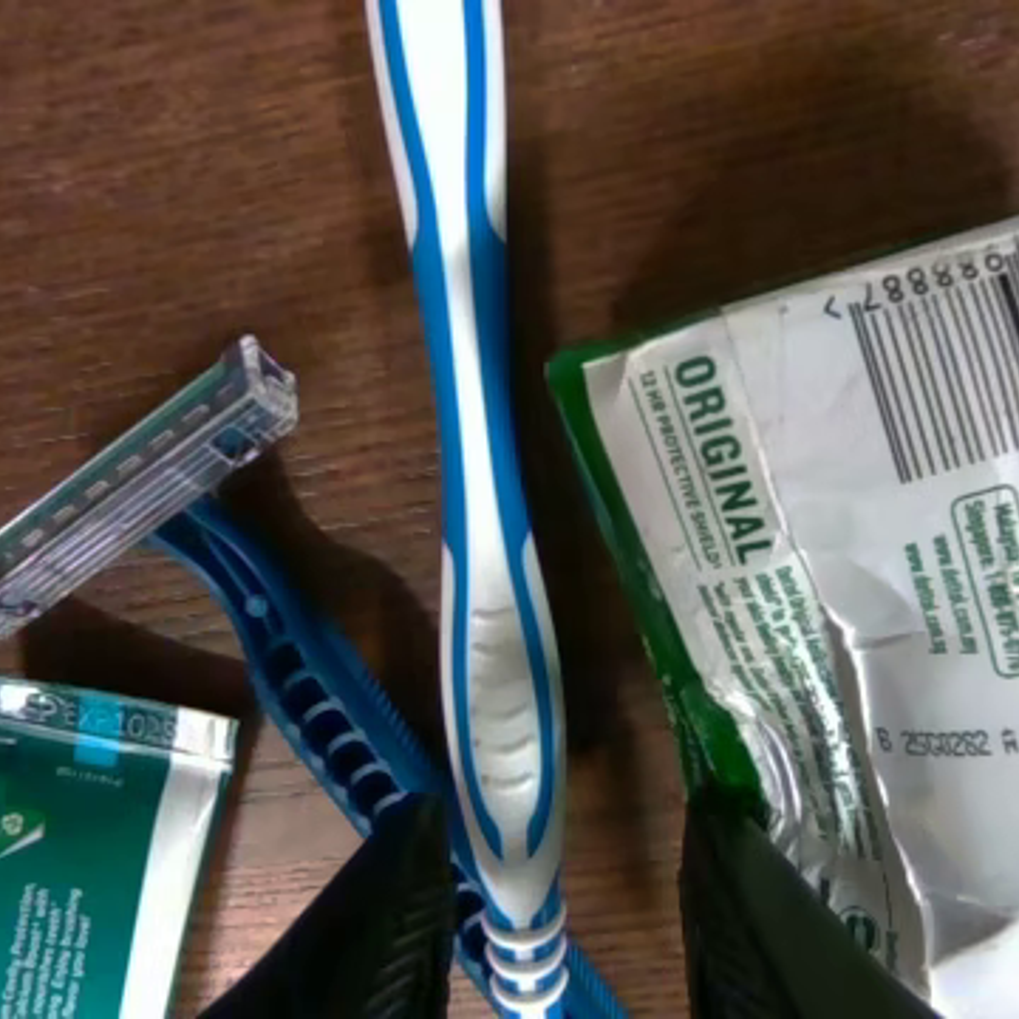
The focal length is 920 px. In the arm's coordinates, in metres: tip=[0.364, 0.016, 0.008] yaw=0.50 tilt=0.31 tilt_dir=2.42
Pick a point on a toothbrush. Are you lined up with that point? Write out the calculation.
Toothbrush: pixel (493, 593)
Spot straight below the gripper: (567, 835)
Gap right in the image: about -0.008 m
Gap up in the image: about 0.026 m
Image right, in the arm's axes = (cos(yaw), sin(yaw)) = (cos(0.50), sin(0.50)) = (0.878, 0.479)
Image up, in the arm's axes = (-sin(yaw), cos(yaw)) = (-0.479, 0.878)
Move = gap right * image right + gap up * image up = -0.008 * (0.878, 0.479) + 0.026 * (-0.479, 0.878) = (-0.019, 0.019) m
Target = tip + move = (0.364, 0.016) + (-0.019, 0.019) = (0.345, 0.035) m
Length of the move = sqrt((-0.019)^2 + 0.019^2) = 0.027 m
Lined up (within 0.02 m)? 0.027 >= 0.02, so no
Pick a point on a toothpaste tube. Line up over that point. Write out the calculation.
Toothpaste tube: pixel (91, 768)
Spot straight below the gripper: (567, 835)
Gap right in the image: about -0.060 m
Gap up in the image: about -0.001 m
Image right, in the arm's axes = (cos(yaw), sin(yaw)) = (cos(0.50), sin(0.50)) = (0.878, 0.479)
Image up, in the arm's axes = (-sin(yaw), cos(yaw)) = (-0.479, 0.878)
Move = gap right * image right + gap up * image up = -0.060 * (0.878, 0.479) + (-0.001) * (-0.479, 0.878) = (-0.052, -0.030) m
Target = tip + move = (0.364, 0.016) + (-0.052, -0.030) = (0.312, -0.014) m
Length of the move = sqrt((-0.052)^2 + (-0.030)^2) = 0.060 m
Already lined up (within 0.02 m)? 0.060 >= 0.02, so no
